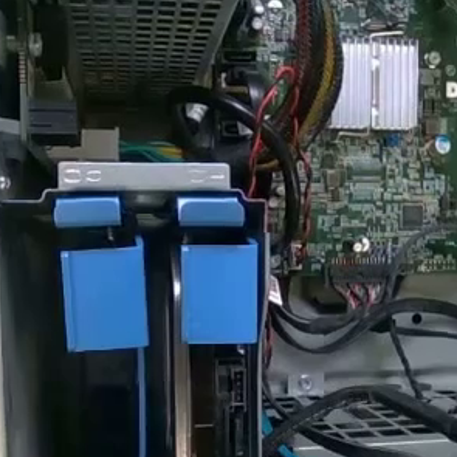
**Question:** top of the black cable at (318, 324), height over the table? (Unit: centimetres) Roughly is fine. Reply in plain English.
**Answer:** Measured up from the table, the highest point of the black cable at (318, 324) is at 2 centimeters.

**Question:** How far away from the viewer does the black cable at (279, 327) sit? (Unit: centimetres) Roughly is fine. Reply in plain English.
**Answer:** Along the camera's viewing axis, the black cable at (279, 327) is 30 centimeters out.

